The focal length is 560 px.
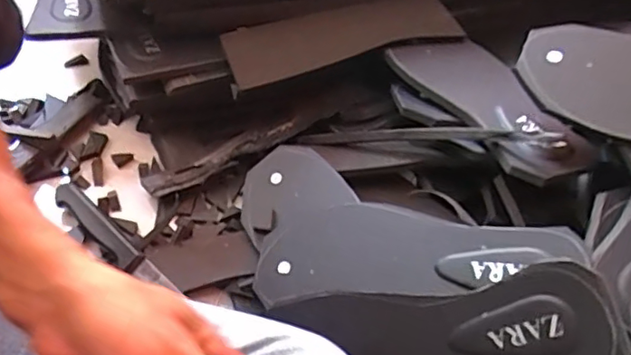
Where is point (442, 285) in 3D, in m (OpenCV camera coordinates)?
(0.092, 0.080, 0.430)

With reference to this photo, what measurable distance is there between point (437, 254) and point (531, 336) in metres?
0.085

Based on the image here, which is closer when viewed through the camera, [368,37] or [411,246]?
[411,246]

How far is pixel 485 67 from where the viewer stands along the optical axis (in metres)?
0.582

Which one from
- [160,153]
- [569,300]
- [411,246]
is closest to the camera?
[569,300]

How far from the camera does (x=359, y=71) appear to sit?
1.941 ft

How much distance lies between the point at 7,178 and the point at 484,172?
0.382 meters

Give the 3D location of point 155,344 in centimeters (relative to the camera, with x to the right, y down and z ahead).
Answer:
(-7.3, 7.7, 25.3)

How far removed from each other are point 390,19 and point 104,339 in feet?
1.490

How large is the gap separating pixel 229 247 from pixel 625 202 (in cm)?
31.8

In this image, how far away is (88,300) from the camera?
0.839ft

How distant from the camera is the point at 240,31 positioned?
0.569 m

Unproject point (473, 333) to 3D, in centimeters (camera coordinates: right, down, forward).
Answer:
(10.6, 10.6, 39.8)

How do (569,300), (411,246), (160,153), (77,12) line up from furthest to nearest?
(160,153)
(77,12)
(411,246)
(569,300)

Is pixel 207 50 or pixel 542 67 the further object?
pixel 207 50

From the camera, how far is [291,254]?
48.7cm

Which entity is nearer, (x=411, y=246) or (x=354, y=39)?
(x=411, y=246)

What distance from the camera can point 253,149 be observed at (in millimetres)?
586

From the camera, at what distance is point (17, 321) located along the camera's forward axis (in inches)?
10.70

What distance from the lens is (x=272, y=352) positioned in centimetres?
35.3

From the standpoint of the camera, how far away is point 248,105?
0.605 m

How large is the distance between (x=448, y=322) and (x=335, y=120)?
0.270m

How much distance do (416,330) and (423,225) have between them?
81 mm
